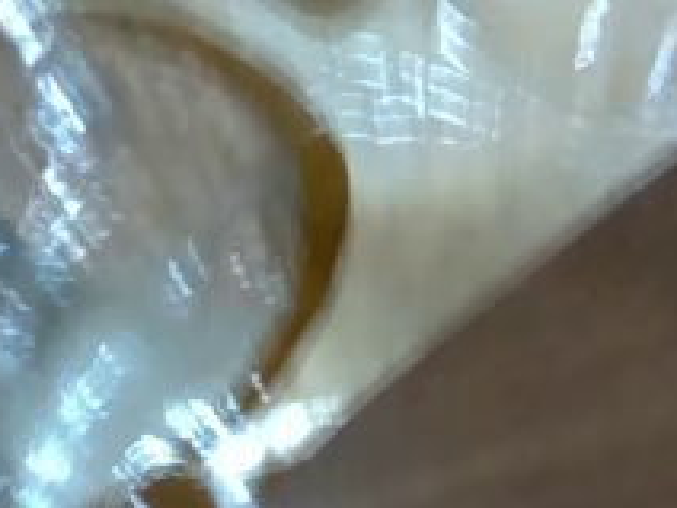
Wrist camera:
**Question:** Between the spot at (x=103, y=362) and the spot at (x=429, y=448), which is nearer the lens?
**Answer:** the spot at (x=103, y=362)

**Question:** Let me know the depth of the spot at (x=158, y=484).
**Answer:** approx. 15.9 cm

**Question:** What's the as-the-crow-flies distance from the spot at (x=311, y=231) to the spot at (x=132, y=135)?
**Answer:** approx. 2.9 cm

**Question:** So how far is the spot at (x=103, y=362) from the spot at (x=381, y=87)?
**Answer:** approx. 5.9 cm

**Question:** So is the spot at (x=132, y=135) further from the camera than 8 cm, would you say? Answer yes or no.
**Answer:** yes

